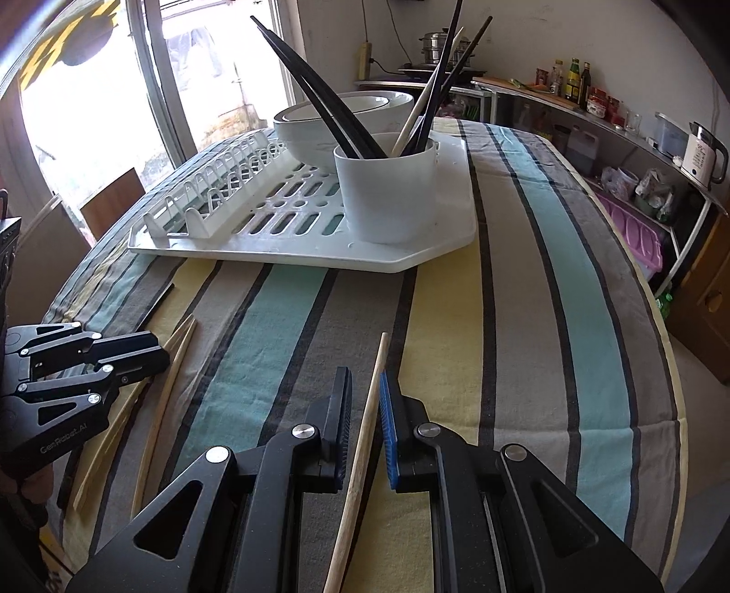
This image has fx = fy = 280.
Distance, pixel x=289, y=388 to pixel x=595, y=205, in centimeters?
About 35.9 cm apart.
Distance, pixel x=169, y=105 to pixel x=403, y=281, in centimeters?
About 125.8 cm apart.
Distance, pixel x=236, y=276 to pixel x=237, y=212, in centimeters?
About 9.3 cm apart.
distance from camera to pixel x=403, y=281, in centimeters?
17.9 cm or so.
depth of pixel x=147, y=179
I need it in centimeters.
Maybe 86.7 cm.
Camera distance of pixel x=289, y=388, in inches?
I'd estimate 5.5 in.
